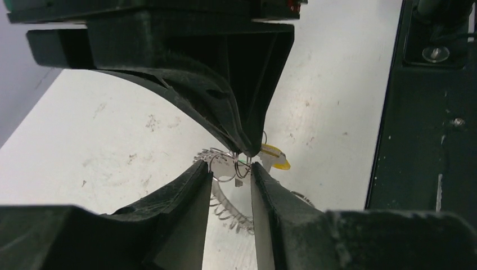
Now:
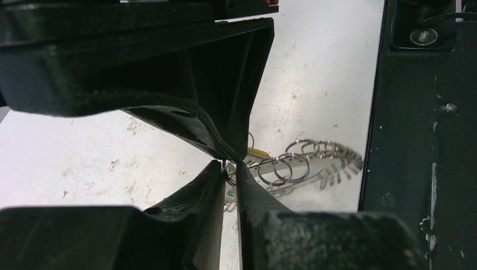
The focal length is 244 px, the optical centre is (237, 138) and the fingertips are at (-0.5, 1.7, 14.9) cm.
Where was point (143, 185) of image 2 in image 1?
[158, 179]
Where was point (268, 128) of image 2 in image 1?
[281, 132]
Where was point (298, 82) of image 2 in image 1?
[311, 91]
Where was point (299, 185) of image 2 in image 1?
[306, 191]
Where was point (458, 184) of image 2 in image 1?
[463, 195]
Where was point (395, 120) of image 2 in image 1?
[404, 131]
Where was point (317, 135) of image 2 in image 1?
[327, 141]
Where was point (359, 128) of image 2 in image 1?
[368, 137]
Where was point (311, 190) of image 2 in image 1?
[318, 194]
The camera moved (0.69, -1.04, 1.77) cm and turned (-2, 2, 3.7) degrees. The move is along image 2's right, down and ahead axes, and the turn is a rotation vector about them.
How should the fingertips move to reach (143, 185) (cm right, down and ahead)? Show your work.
Match in image 1: (158, 179)
Lens distortion: small
With the camera's turn undone = (158, 179) rotated by (2, -2, -3.7) degrees = (152, 176)
Parallax in x = 152 − 143 = 9 px, too small to triangulate
Depth by eye ≈ 35.4 cm
Right of the camera = (x − centre x) × depth / focal length = (143 − 237) × 35.4 / 244 = -13.6 cm
Down from the camera = (y − centre y) × depth / focal length = (185 − 138) × 35.4 / 244 = 6.8 cm
From the fingertips = (right, down, depth) − fingertips = (-13.6, 6.8, 35.4) − (-0.5, 1.7, 14.9) = (-13.1, 5.1, 20.5) cm
Is that point where the fingertips would close? no
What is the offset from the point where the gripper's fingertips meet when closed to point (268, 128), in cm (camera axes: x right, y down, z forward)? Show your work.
Match in image 1: (281, 132)
Lens distortion: small
With the camera's turn undone = (281, 132) rotated by (2, -2, -3.7) degrees = (272, 121)
Parallax in y = 121 − 128 = -7 px, too small to triangulate
Depth by eye ≈ 33.4 cm
Right of the camera = (x − centre x) × depth / focal length = (268 − 237) × 33.4 / 244 = 4.2 cm
Down from the camera = (y − centre y) × depth / focal length = (128 − 138) × 33.4 / 244 = -1.4 cm
From the fingertips = (right, down, depth) − fingertips = (4.2, -1.4, 33.4) − (-0.5, 1.7, 14.9) = (4.7, -3.1, 18.5) cm
Is that point where the fingertips would close? no
